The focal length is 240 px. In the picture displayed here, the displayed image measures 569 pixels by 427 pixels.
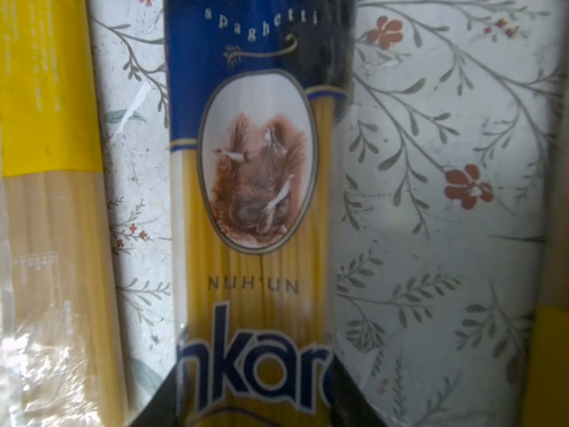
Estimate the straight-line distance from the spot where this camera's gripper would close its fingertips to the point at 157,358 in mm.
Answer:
56

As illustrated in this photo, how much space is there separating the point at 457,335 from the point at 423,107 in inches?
3.66

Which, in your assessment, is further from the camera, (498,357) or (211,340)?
(498,357)

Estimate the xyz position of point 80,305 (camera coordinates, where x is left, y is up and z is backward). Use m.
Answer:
(0.089, -0.038, -0.097)

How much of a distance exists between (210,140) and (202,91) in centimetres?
1.4

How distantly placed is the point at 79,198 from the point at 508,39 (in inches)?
8.02

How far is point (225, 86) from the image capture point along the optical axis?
0.228ft

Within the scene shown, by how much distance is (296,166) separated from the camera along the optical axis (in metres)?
0.071

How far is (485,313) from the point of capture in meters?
0.110

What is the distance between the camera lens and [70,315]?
3.71 inches

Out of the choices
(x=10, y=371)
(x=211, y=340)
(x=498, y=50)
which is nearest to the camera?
(x=211, y=340)

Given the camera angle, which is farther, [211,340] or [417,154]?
[417,154]

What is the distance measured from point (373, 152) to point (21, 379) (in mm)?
175

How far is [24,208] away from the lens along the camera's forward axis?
9.1 centimetres

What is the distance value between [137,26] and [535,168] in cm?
20.1

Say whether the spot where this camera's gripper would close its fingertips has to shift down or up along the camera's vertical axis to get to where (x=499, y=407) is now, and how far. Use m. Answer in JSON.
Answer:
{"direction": "down", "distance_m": 0.024}

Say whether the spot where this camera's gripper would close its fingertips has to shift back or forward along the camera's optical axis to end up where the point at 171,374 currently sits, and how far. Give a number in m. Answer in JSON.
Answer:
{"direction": "back", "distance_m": 0.029}

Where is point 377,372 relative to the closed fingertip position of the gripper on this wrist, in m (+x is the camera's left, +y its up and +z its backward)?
(-0.051, -0.015, -0.015)

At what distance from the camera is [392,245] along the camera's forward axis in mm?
112

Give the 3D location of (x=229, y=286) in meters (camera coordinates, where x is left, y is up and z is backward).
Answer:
(0.016, -0.019, -0.066)

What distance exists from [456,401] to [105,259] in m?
0.164

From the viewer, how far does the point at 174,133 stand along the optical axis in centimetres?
6.7

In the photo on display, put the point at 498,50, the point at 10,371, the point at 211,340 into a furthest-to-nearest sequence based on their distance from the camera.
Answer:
the point at 498,50, the point at 10,371, the point at 211,340

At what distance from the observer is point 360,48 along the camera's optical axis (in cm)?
11.7

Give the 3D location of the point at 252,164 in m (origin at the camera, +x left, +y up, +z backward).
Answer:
(0.010, 0.013, -0.069)

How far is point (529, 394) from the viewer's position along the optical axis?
0.348 ft
